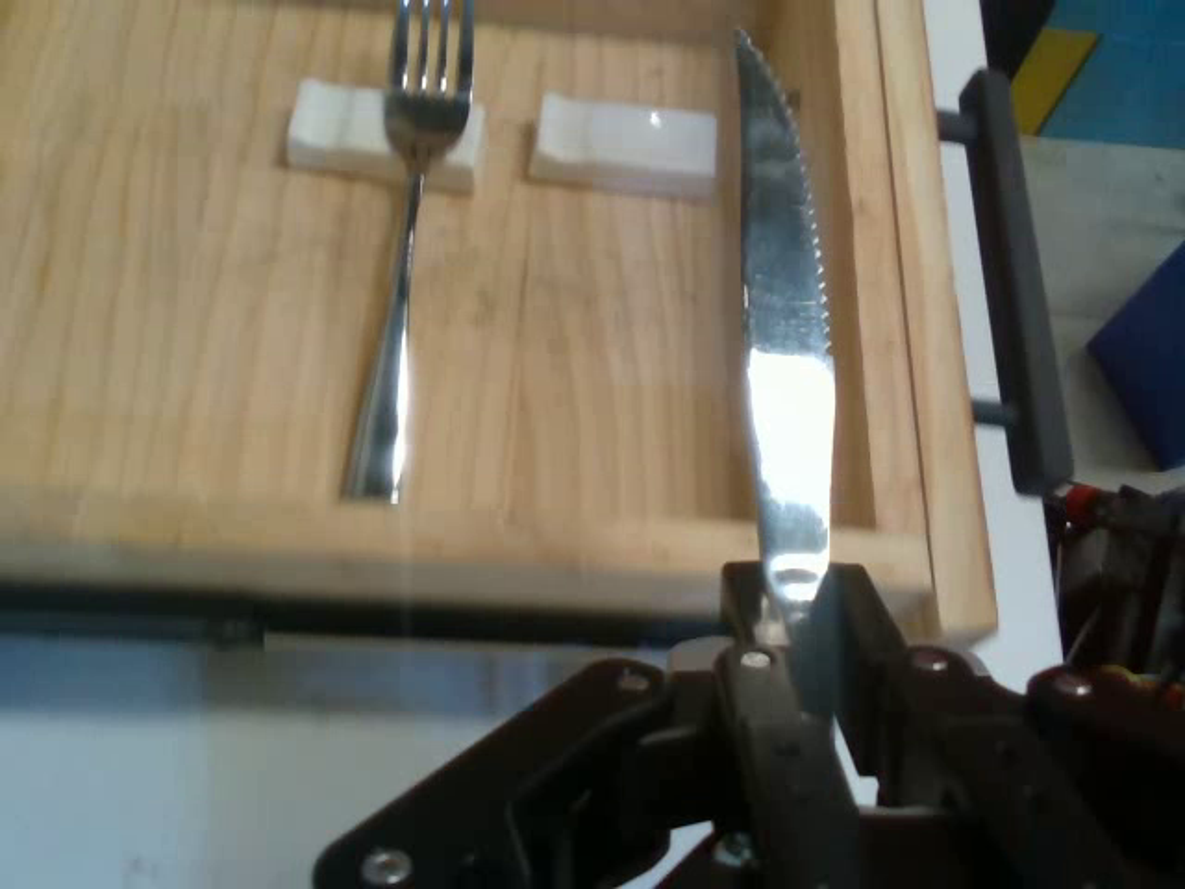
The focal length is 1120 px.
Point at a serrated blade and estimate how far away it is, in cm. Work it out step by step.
Location: (787, 332)
Endpoints: (747, 335), (829, 332)
Apparent size = sqrt((829 - 747)^2 + (335 - 332)^2) = 82 px
True size ≈ 1.3 cm
Depth = focal length * true size / apparent size = 1120 * 1.3 / 82 = 17.8 cm
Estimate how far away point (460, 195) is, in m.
0.45
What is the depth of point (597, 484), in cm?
40.7
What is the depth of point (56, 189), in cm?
43.1
